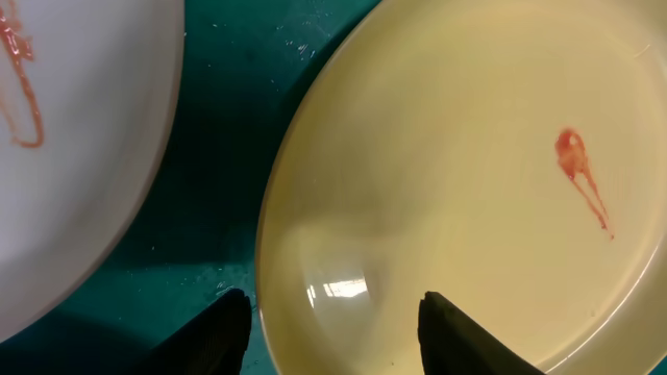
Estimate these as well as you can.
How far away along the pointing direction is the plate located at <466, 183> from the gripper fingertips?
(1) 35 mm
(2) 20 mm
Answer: (1) 35 mm
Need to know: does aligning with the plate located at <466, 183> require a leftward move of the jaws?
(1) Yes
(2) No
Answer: (2) No
